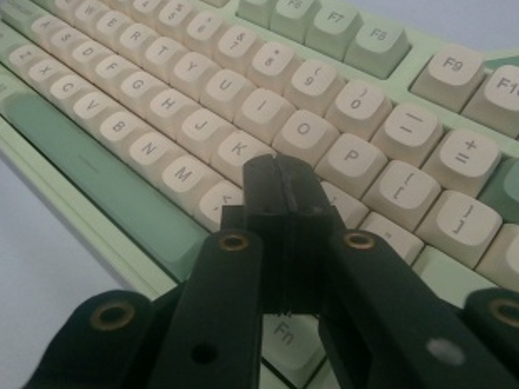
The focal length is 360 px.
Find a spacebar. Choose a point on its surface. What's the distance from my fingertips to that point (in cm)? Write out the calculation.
Where the fingertips would meet: at (276, 209), depth ≈ 11.2 cm
Spacebar: at (161, 227), depth ≈ 12.1 cm
Forward = object depth - fingertip depth = 12.1 - 11.2 = 0.9 cm
Right of the fingertips ≈ -3.8 cm
Down from the fingertips ≈ 0.7 cm
Straight-line distance = √(forward² + right² + down²) = √(0.9² + (-3.8)² + 0.7²) = 4.0 cm
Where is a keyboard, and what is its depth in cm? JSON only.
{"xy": [129, 87], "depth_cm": 15.0}
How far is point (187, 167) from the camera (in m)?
0.128
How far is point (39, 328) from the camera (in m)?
0.140
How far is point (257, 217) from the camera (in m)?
0.079
